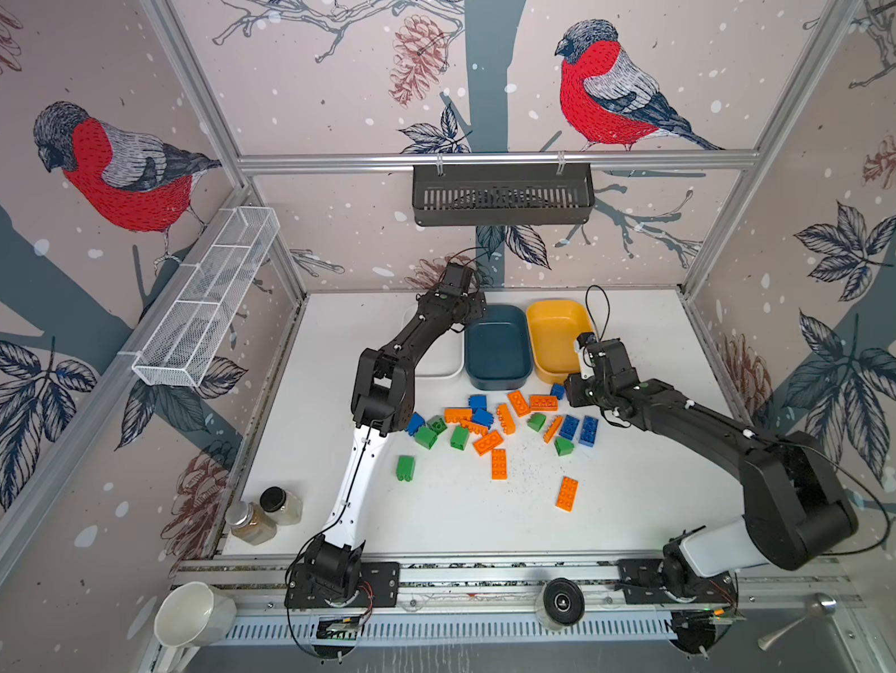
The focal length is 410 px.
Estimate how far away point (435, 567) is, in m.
0.778
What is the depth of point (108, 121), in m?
0.642
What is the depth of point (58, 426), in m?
0.562
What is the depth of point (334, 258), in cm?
119.4
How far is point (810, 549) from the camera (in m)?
0.431
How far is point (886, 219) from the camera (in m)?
0.649
